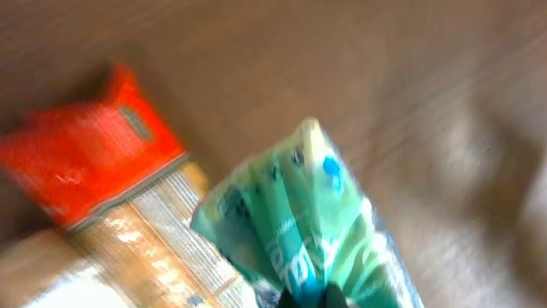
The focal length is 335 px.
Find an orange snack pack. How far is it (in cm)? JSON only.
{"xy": [83, 163], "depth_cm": 18.6}
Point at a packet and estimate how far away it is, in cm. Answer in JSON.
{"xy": [319, 231], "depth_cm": 9.1}
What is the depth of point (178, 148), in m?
0.214
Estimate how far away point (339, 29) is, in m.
0.256
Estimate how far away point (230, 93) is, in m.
0.239
